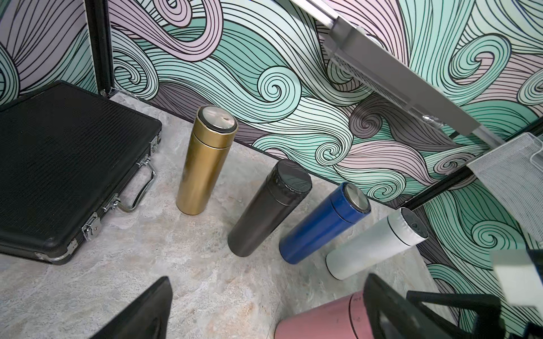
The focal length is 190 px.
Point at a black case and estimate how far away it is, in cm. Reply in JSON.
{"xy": [78, 143], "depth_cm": 32.9}
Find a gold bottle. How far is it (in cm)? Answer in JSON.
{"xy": [215, 124], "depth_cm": 27.5}
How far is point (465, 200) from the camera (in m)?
0.701
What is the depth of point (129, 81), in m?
0.550
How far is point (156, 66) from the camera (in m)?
0.525
